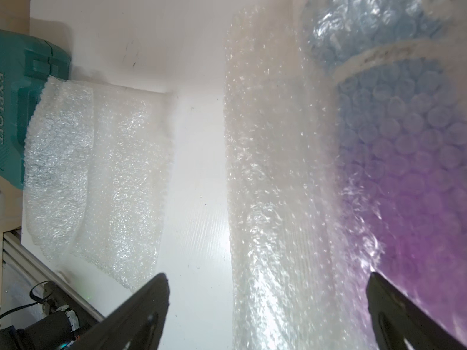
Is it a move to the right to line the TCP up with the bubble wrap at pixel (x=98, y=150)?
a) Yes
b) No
b) No
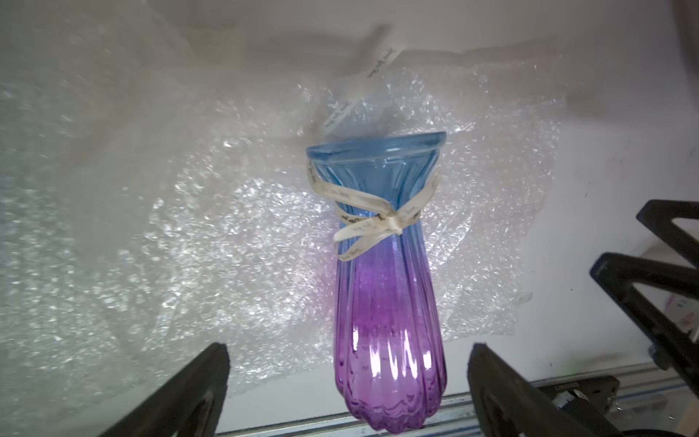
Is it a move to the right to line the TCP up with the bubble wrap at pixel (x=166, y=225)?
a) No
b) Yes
a) No
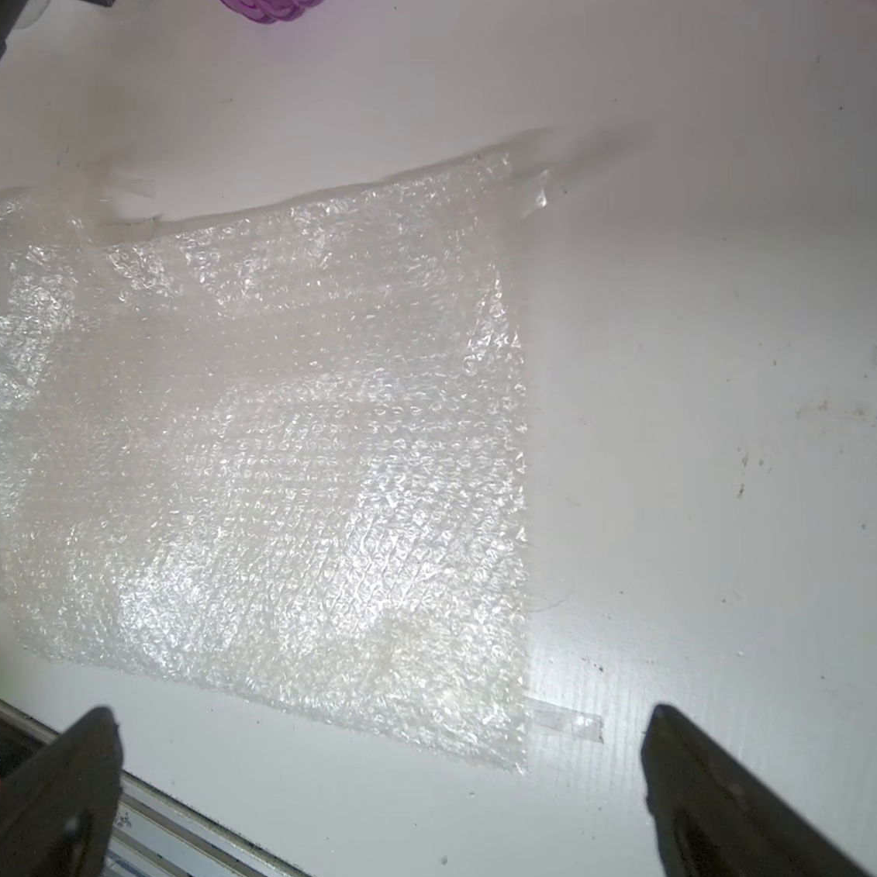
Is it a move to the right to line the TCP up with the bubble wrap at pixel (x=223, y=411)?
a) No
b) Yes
a) No
